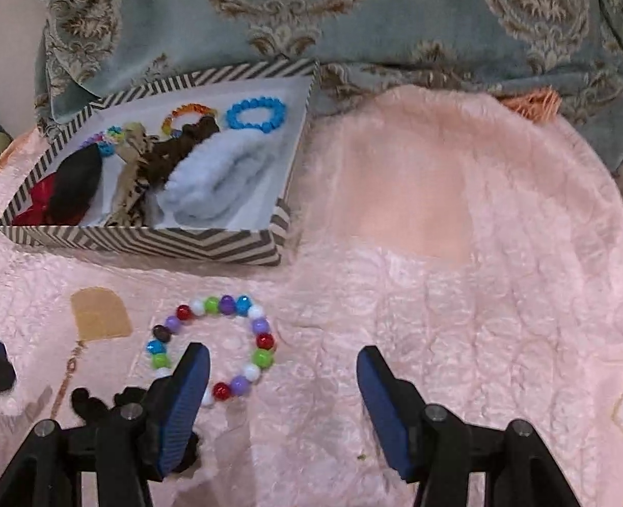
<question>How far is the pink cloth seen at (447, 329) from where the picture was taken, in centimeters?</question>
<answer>15.0 centimeters</answer>
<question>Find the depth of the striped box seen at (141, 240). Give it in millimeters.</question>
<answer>178 millimeters</answer>
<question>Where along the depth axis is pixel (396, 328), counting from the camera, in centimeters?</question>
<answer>15.5 centimeters</answer>
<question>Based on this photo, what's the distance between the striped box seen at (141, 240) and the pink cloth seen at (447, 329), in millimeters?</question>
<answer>189 millimeters</answer>
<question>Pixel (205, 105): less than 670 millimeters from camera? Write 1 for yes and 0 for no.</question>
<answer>1</answer>
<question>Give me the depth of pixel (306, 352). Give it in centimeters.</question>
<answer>15.2 centimeters</answer>
